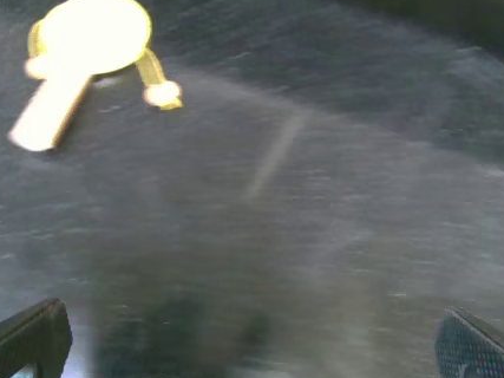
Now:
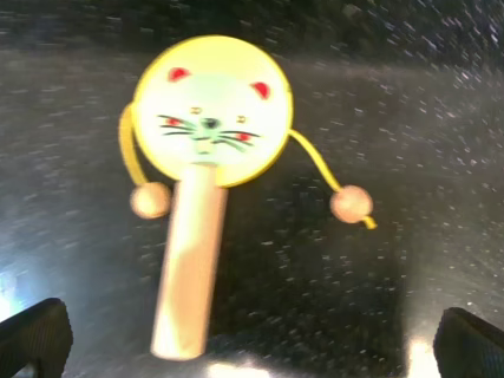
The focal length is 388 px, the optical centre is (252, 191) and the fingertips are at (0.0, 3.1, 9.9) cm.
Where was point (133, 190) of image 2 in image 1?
[27, 59]
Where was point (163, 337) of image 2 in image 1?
[22, 127]
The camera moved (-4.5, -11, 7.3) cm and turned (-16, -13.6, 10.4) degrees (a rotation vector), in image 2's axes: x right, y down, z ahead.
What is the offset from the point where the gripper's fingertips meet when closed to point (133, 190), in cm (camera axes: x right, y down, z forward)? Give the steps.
In image 1: (27, 59)
Lens distortion: small
Corrected for the turn = (27, 59) rotated by (16, 13.6, -10.4) degrees = (89, -16)
Disparity in y = -16 - 190 = -206 px
Pixels from centre = -16 - 191 = -207 px
Depth = (focal length × move down - pixels from centre × move ahead) / disparity = (388 × (-11) - (-207) × 7.3) / (-206) = (-4268 - (-1511.1)) / (-206) = -2756.9 / (-206) = 13.4 cm
Right of the camera = (x - centre x) × depth / focal length = (133 - 252) × 13.4 / 388 = -4.1 cm
Down from the camera = (y - centre y) × depth / focal length = (190 - 191) × 13.4 / 388 = 0.0 cm
From the fingertips = (right, down, depth) - fingertips = (-4.1, 0.0, 13.4) - (0.0, 3.1, 9.9) = (-4.1, -3.1, 3.5) cm
If I closed now, would that point be between the fingertips? no
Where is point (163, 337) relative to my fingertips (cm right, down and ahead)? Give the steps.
In image 1: (22, 127)
Lens distortion: small
Corrected for the turn = (22, 127) rotated by (16, 13.6, -10.4) degrees = (105, 56)
Disparity in y = 56 - 337 = -281 px
Pixels from centre = 56 - 191 = -135 px
Depth = (focal length × move down - pixels from centre × move ahead) / disparity = (388 × (-11) - (-135) × 7.3) / (-281) = (-4268 - (-985.5)) / (-281) = -3282.5 / (-281) = 11.7 cm
Right of the camera = (x - centre x) × depth / focal length = (163 - 252) × 11.7 / 388 = -2.7 cm
Down from the camera = (y - centre y) × depth / focal length = (337 - 191) × 11.7 / 388 = 4.4 cm
From the fingertips = (right, down, depth) - fingertips = (-2.7, 4.4, 11.7) - (0.0, 3.1, 9.9) = (-2.7, 1.3, 1.8) cm
If I closed now, would that point be between the fingertips? no
